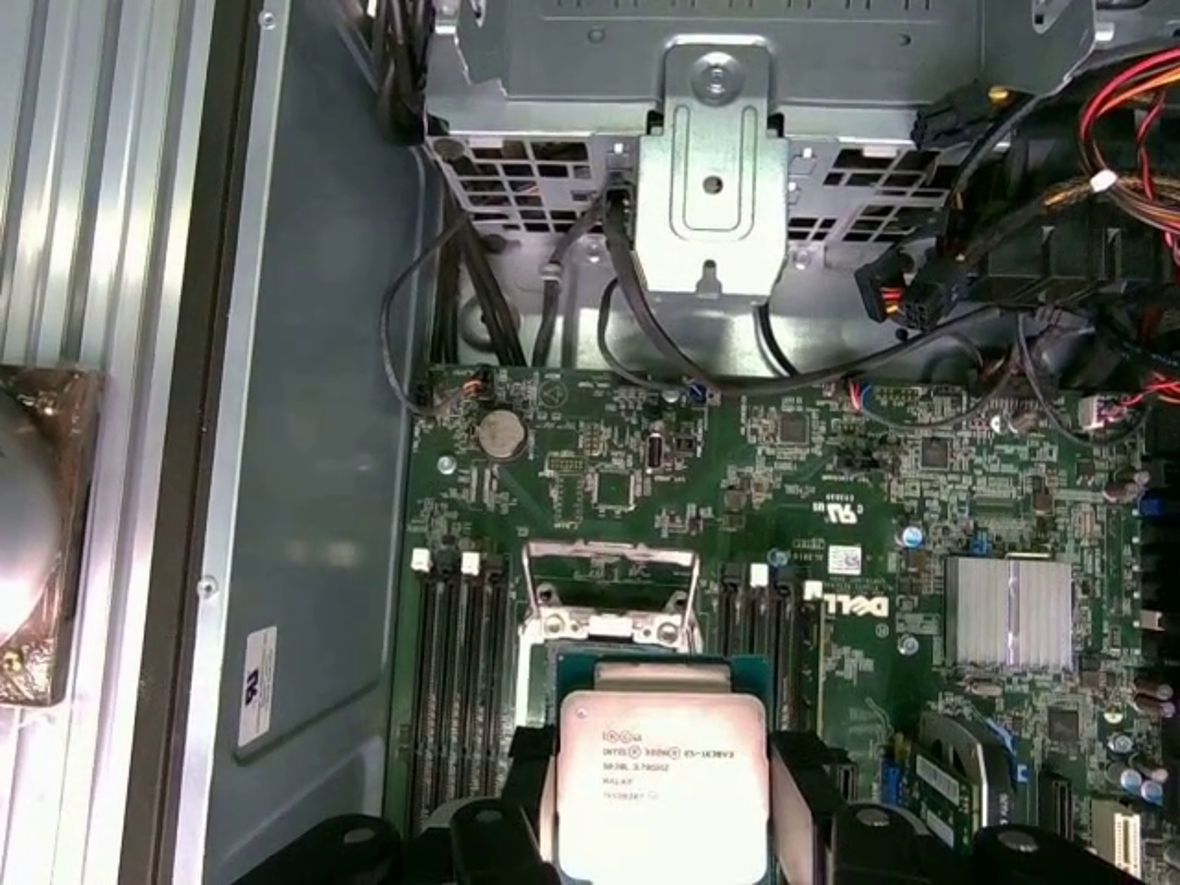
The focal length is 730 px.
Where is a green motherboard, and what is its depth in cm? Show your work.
Position in the image: (837, 539)
Endpoints: (399, 598), (1137, 608)
Span in the image = √((1137 - 399)² + (608 - 598)²) = 738 px
Physical span ≈ 30.2 cm
Depth = focal length × physical span / span in the image = 730 × 30.2 / 738 = 29.9 cm
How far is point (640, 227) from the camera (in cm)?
23.4
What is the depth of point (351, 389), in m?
0.250
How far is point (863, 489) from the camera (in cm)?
30.2
